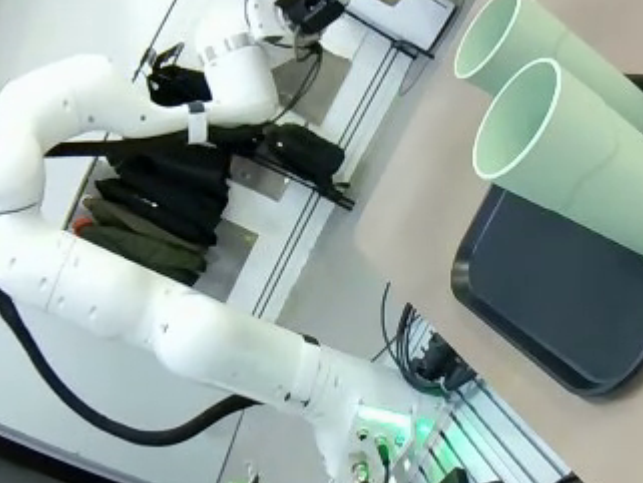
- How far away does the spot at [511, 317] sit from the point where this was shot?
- around 25.3 in
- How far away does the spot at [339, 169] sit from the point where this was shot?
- around 175.6 in
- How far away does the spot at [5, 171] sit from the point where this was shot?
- around 33.0 in
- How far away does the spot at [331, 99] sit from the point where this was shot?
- around 172.4 in
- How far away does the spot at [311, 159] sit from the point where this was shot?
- around 164.1 in
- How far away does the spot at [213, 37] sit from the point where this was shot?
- around 45.0 in
